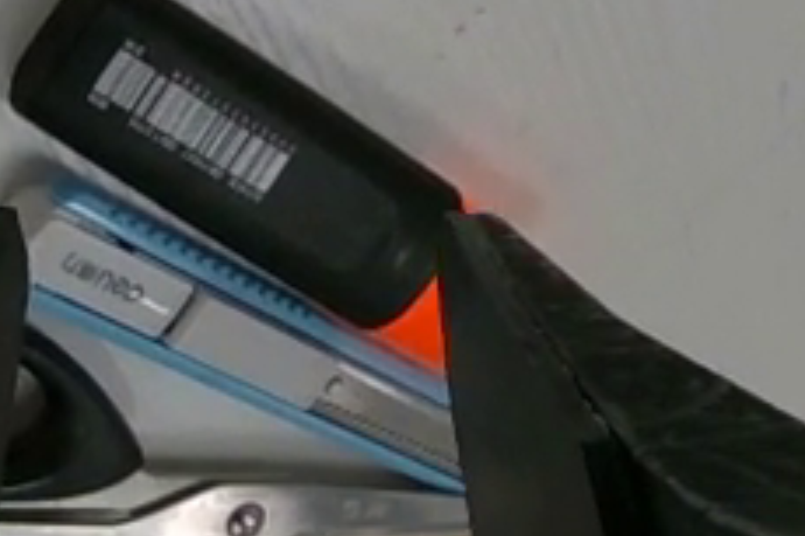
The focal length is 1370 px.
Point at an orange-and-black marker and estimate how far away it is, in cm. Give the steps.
Location: (124, 75)
Endpoints: (213, 240), (311, 90)
Size in pixels = sqrt((311 - 213)^2 + (240 - 90)^2) = 179 px
True size ≈ 2.6 cm
Distance = focal length * true size / size in pixels = 1370 * 2.6 / 179 = 19.9 cm
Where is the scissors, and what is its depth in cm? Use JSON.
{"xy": [85, 513], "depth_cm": 21.6}
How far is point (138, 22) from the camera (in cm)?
18.1
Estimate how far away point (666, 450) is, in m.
0.080
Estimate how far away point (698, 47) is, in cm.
25.5
